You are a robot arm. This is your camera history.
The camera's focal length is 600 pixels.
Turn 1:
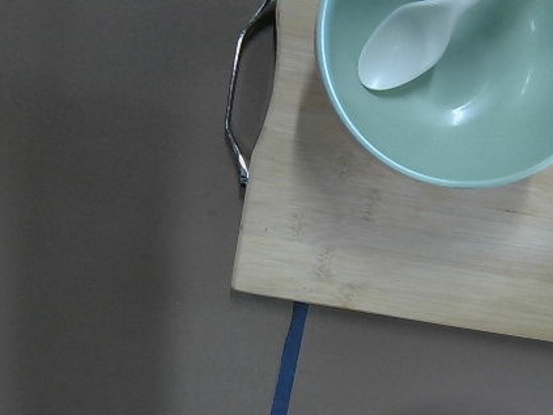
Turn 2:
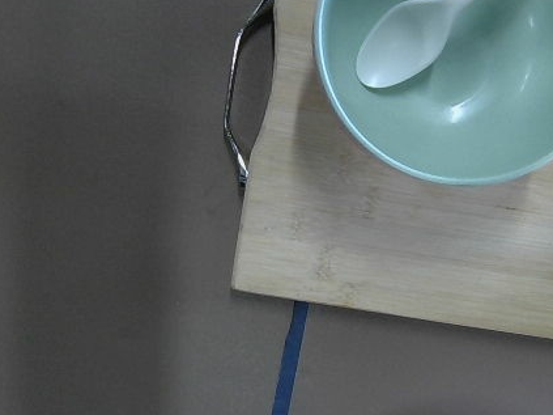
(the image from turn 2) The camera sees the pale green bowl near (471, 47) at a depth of 31.8 cm.
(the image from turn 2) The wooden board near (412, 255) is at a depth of 34.8 cm.
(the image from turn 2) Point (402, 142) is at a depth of 29.7 cm.
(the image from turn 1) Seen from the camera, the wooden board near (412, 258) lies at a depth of 34.9 cm.
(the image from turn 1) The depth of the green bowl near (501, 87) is 31.4 cm.
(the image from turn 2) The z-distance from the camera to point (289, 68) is 33.6 cm.
